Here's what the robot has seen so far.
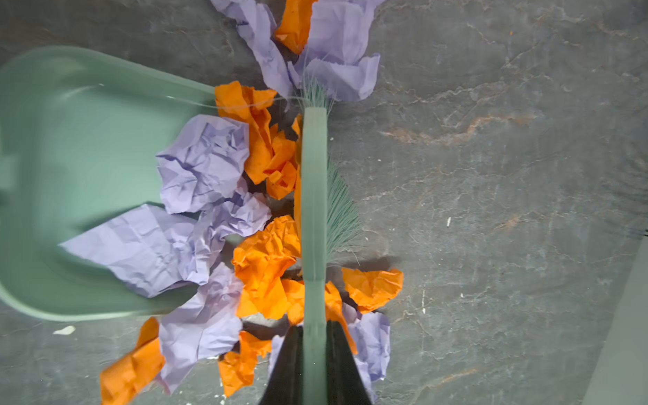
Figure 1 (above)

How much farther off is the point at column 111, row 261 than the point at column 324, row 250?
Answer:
61 mm.
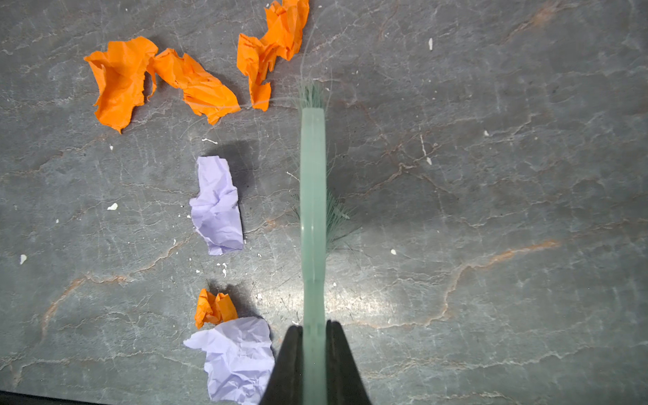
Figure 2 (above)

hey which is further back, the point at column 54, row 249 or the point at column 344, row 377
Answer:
The point at column 54, row 249.
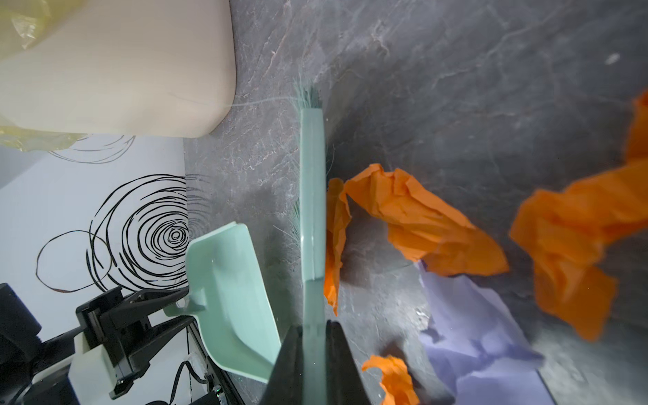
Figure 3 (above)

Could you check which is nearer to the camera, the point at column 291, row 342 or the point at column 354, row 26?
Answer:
The point at column 291, row 342.
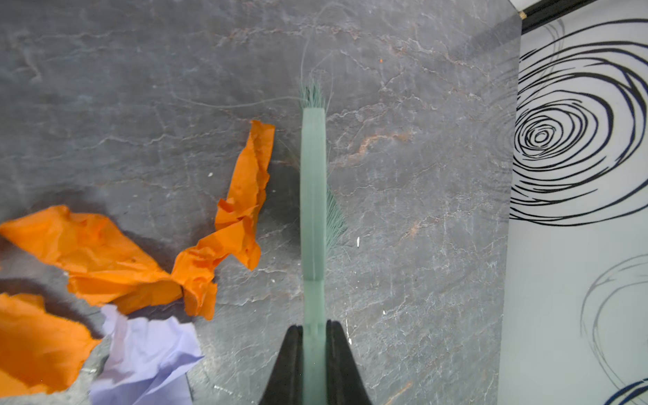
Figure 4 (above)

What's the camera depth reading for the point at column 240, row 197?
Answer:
154 mm.
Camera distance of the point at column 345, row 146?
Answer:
219 mm.
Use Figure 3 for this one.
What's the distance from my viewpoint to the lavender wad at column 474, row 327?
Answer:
111 mm.
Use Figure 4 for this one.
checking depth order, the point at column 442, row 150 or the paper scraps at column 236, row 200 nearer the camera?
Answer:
The paper scraps at column 236, row 200.
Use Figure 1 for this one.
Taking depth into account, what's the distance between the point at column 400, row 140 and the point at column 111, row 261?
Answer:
234 mm.
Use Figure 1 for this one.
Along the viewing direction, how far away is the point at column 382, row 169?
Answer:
207 mm.
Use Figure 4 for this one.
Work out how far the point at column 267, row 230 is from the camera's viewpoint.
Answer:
178 mm.
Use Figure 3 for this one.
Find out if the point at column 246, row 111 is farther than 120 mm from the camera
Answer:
Yes.
